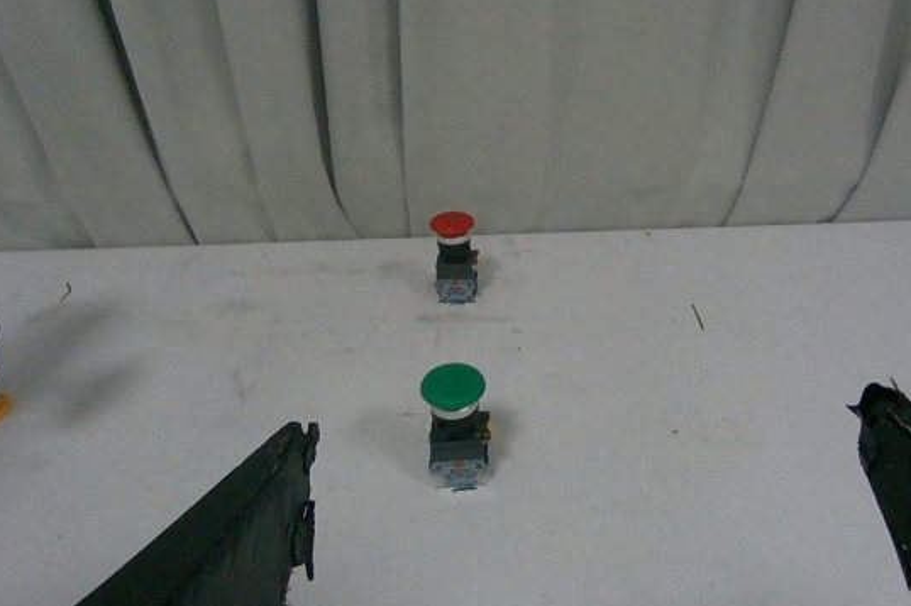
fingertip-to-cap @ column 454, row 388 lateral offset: left: 4 cm
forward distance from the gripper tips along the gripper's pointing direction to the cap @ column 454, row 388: 24 cm
